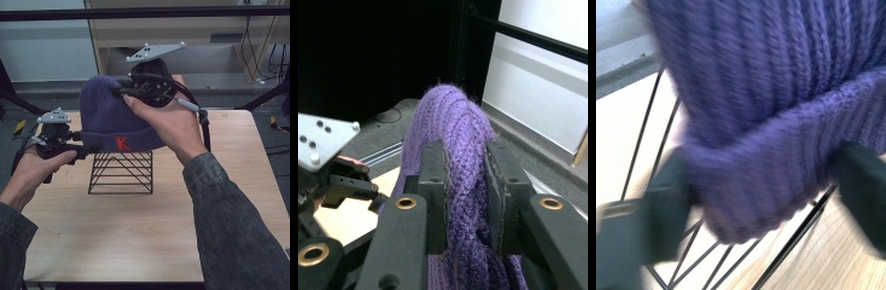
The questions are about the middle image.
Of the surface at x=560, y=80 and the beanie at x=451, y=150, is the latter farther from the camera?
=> Nope
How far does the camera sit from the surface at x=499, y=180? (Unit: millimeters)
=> 83 millimeters
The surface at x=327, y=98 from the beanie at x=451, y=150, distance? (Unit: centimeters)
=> 144.1 centimeters
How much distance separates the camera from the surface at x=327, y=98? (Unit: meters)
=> 1.380 meters
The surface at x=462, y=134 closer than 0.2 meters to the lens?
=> Yep
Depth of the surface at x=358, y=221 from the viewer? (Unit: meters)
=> 0.508 meters
